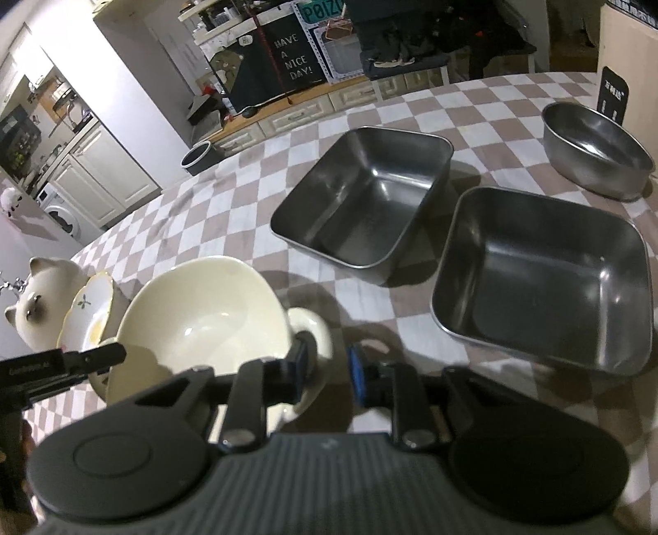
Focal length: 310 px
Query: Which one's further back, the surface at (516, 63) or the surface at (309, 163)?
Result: the surface at (516, 63)
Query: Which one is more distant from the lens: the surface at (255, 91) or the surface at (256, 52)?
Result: the surface at (255, 91)
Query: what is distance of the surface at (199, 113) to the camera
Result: ~177.4 cm
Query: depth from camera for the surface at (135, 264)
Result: ~34.6 cm
